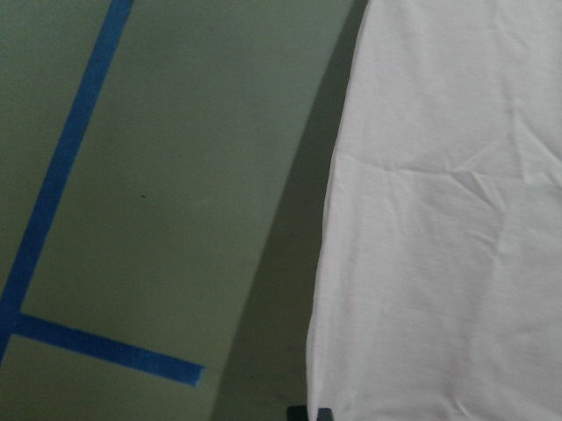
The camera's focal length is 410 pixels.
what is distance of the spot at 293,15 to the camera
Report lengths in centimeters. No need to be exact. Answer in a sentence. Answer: The z-distance from the camera to the spot at 293,15 is 21 centimeters.
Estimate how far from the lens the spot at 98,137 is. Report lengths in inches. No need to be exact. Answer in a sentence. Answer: In camera coordinates, the spot at 98,137 has a depth of 8 inches.
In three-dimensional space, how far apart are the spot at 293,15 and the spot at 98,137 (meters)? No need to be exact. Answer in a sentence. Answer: Taking depth into account, the spot at 293,15 and the spot at 98,137 are 0.11 meters apart.
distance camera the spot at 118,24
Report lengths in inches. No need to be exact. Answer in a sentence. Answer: In this image, the depth of the spot at 118,24 is roughly 8 inches.
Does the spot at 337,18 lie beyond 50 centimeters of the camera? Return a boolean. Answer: False
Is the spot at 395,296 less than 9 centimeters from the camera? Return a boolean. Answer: False
